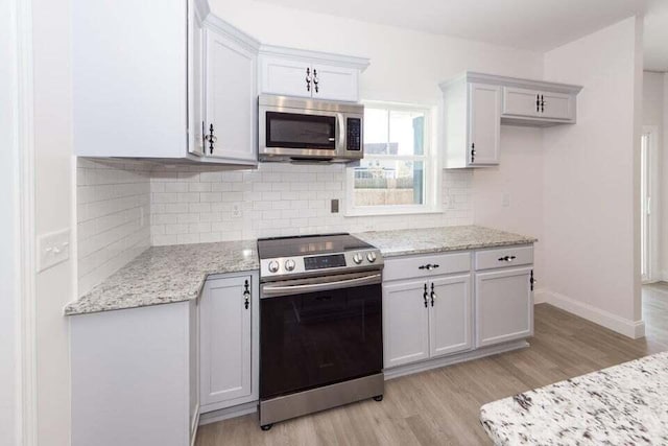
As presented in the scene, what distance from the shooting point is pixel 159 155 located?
1.51 m

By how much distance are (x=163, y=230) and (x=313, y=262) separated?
124 centimetres

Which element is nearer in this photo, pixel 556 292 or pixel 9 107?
pixel 9 107

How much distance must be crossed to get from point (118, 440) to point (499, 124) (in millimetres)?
3421

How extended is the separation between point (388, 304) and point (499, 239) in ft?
3.55

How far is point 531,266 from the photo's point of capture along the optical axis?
2668 millimetres

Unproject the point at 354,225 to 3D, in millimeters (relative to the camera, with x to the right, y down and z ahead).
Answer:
(182, 19, 2920)

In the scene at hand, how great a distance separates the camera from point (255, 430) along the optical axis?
73.7 inches

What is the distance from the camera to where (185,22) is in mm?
1514

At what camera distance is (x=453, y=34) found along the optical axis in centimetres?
315

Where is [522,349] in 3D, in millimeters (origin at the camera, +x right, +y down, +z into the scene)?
(1582, 1060, 2740)

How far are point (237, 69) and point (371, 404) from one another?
2265mm

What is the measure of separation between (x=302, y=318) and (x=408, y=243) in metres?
1.01

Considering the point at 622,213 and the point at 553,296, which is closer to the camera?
the point at 622,213

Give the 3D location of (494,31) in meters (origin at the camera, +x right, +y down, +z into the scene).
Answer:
(1.52, -1.82, 3.10)

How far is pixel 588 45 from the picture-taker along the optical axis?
10.5 feet

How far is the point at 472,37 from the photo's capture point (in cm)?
321

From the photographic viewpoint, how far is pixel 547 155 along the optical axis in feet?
11.9

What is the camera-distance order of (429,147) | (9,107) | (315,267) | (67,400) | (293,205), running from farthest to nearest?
(429,147) → (293,205) → (315,267) → (67,400) → (9,107)

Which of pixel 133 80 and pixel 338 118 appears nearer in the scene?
pixel 133 80

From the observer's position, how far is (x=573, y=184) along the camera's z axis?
11.1 ft

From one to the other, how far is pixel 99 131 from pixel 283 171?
135 cm

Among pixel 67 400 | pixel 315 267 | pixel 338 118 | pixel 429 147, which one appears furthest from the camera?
pixel 429 147
